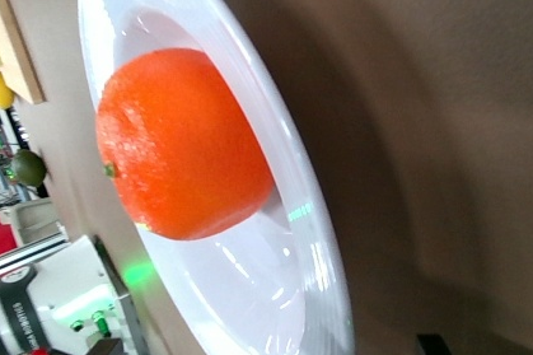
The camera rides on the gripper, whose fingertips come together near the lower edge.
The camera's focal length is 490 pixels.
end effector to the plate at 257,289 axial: 7 centimetres
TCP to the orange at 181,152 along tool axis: 1 centimetre
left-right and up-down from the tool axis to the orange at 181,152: left: 3 centimetres / up: 6 centimetres
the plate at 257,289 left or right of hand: left
